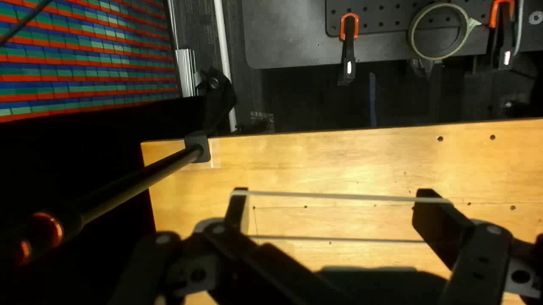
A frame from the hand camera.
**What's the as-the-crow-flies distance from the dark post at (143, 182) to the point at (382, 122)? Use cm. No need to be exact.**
~111 centimetres

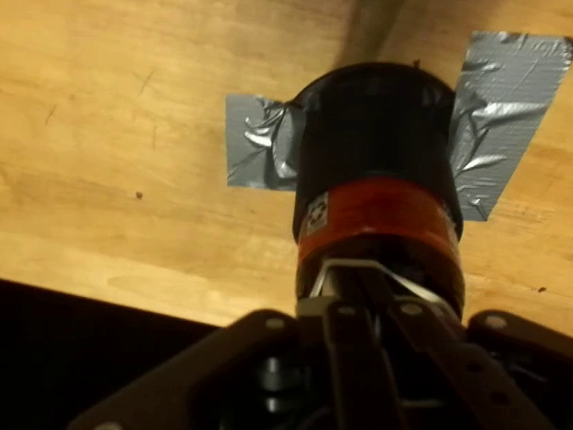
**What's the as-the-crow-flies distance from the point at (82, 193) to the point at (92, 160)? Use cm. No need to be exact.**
~3 centimetres

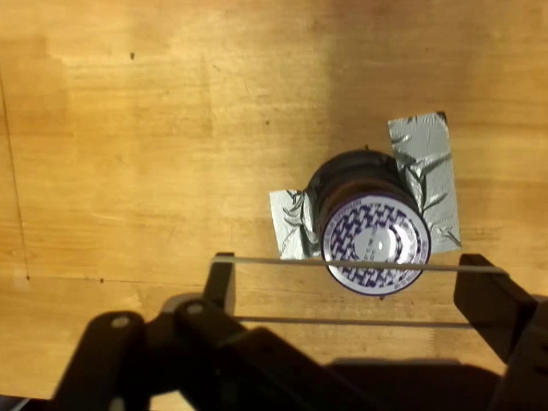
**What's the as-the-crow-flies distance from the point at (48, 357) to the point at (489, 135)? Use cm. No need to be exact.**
~51 centimetres

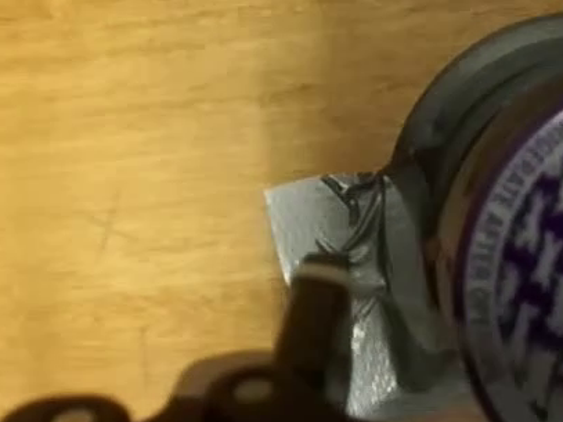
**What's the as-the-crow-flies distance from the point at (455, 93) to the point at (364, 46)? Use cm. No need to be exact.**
~3 centimetres

